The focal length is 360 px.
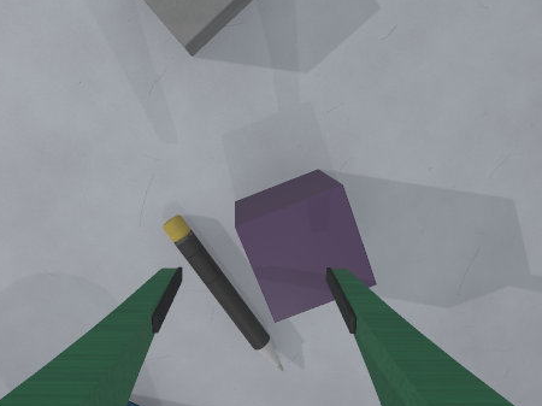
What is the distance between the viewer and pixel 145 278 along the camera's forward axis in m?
0.193

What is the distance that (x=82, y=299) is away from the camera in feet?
0.630

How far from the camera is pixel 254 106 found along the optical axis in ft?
0.582

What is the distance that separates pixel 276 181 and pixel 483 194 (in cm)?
11.1

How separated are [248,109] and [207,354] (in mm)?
137

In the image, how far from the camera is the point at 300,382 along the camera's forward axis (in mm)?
216

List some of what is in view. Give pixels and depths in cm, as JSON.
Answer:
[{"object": "marker", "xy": [221, 287], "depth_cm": 18.6}, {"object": "block", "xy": [300, 241], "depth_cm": 14.7}]

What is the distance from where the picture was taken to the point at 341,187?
0.144 m

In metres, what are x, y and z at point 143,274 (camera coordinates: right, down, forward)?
(-0.068, 0.038, 0.192)

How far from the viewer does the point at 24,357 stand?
19.6cm

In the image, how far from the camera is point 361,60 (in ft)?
0.582

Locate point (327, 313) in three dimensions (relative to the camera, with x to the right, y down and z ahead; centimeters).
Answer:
(3.1, 6.2, 20.7)

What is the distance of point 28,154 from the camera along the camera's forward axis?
0.565ft
